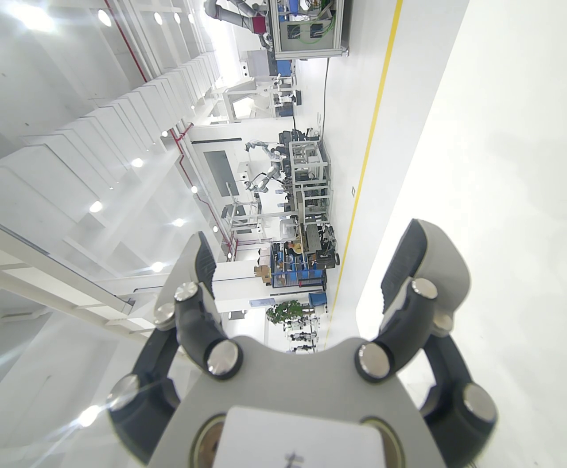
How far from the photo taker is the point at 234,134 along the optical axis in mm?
5955

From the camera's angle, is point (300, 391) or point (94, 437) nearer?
point (300, 391)

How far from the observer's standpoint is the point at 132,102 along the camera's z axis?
138.05 inches

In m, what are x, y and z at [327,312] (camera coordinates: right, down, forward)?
(0.736, 2.572, 5.412)

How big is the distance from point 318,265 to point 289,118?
4.519 m

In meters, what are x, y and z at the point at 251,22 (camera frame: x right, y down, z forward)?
(-0.596, -2.382, 2.404)

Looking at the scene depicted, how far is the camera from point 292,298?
559.9 centimetres

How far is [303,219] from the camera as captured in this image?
4.498 metres

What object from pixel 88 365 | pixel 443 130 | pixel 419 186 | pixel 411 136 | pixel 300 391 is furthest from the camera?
pixel 88 365

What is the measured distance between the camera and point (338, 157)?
3403 mm

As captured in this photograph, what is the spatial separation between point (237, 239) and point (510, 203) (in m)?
7.145

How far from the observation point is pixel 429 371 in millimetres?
362

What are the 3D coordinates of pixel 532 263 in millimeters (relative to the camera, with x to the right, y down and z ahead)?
(223, 43, 190)

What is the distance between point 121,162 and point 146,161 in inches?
50.02

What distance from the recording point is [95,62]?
3563 mm

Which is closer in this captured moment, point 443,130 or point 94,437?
point 443,130

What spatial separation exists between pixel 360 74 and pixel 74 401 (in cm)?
681.4

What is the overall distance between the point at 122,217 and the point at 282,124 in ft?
14.827

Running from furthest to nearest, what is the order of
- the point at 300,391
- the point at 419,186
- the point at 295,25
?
the point at 295,25
the point at 419,186
the point at 300,391

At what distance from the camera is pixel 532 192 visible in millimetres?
185

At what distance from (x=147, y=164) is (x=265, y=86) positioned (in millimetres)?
3845

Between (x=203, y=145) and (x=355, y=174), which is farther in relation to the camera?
(x=203, y=145)

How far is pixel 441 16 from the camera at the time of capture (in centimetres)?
107.4
